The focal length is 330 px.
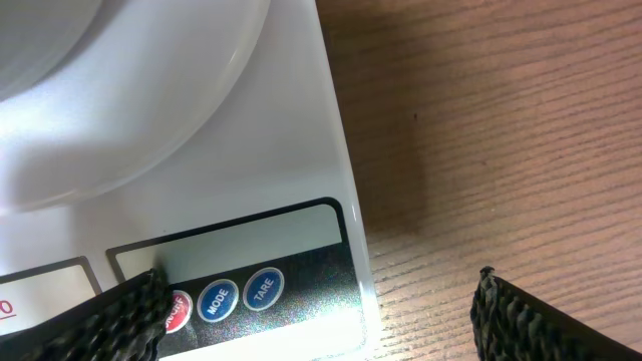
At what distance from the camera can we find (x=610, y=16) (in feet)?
0.408

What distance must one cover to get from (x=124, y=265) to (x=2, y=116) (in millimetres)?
46

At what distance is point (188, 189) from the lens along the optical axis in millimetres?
90

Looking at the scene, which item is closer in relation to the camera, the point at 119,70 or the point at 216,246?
the point at 119,70

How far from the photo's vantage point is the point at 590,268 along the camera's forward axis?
0.134 m

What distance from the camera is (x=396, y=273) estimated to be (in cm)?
12.4

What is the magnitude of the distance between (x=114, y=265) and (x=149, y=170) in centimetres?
3.0

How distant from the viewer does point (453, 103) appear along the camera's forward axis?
120 mm

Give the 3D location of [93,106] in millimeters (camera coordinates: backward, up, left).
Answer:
(-71, 16, 51)

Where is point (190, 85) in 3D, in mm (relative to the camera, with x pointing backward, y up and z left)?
(-78, 23, 32)

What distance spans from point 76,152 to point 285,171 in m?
0.050

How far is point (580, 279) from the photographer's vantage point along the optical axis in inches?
5.28

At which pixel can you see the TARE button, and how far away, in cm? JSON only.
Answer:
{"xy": [263, 289], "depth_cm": 9.9}

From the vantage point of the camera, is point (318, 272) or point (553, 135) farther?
point (553, 135)

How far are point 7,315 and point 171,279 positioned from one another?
0.146 feet

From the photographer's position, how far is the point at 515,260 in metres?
0.130

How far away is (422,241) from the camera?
0.124 meters

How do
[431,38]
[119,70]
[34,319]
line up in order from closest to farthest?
[119,70] < [34,319] < [431,38]
